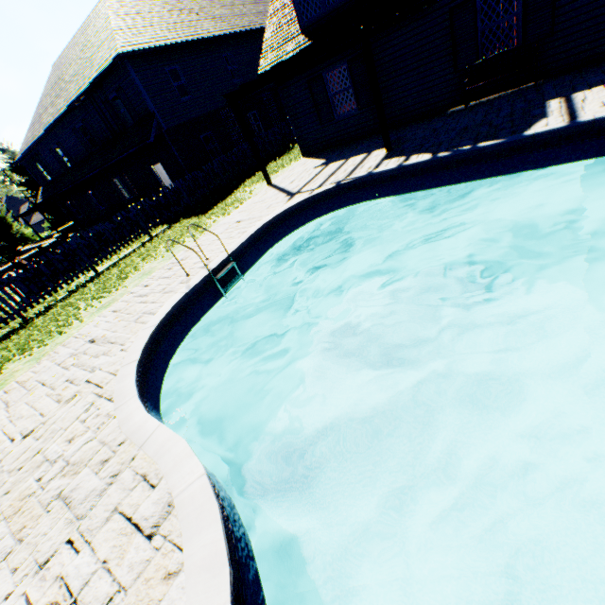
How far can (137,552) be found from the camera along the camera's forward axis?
7.89 ft

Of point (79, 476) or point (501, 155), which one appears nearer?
point (79, 476)

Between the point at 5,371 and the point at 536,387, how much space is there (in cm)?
1069

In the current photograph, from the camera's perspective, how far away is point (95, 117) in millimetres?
18656

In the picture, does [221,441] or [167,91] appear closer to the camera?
[221,441]

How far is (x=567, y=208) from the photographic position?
635 cm

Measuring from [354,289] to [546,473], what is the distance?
5614 millimetres

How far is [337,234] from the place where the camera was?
29.9ft

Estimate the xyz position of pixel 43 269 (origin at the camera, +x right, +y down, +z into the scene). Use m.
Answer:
(-8.69, -1.10, 10.16)

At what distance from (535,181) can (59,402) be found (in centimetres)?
972

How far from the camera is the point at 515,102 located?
8.04 metres

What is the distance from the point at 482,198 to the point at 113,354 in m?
8.35

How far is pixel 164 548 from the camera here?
235cm

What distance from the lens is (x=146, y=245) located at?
1173cm

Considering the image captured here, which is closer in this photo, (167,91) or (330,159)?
(330,159)

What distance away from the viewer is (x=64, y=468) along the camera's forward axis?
350cm

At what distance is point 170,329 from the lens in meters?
5.90

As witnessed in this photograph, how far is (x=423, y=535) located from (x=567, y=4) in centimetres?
1238

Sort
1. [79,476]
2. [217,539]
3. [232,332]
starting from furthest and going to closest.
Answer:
[232,332]
[79,476]
[217,539]

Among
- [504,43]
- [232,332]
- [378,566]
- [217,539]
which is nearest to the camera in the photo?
[217,539]

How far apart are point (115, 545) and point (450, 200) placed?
27.4ft

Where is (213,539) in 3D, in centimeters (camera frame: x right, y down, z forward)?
(-66, 174, 222)

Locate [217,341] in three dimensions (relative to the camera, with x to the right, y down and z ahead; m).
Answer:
(-1.95, 0.90, 6.97)
